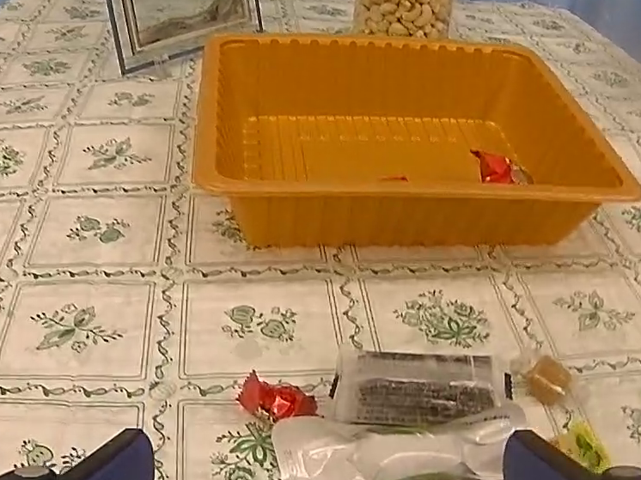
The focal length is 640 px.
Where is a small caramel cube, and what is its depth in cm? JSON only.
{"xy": [546, 380], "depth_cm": 31.0}
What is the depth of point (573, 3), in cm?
87.2
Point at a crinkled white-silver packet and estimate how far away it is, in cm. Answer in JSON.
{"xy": [390, 466], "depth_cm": 25.6}
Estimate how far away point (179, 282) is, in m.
0.358
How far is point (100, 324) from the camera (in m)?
0.327
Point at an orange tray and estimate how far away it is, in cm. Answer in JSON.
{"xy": [261, 144], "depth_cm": 46.8}
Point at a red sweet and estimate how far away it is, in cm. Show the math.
Pixel: (274, 397)
Edges: (239, 389), (315, 414)
Apparent span = √((315 − 239)² + (414 − 389)²) = 80 px
Physical span ≈ 3.6 cm
Distance from the camera = focal length × physical span / apparent span = 640 × 3.6 / 80 = 28.8 cm
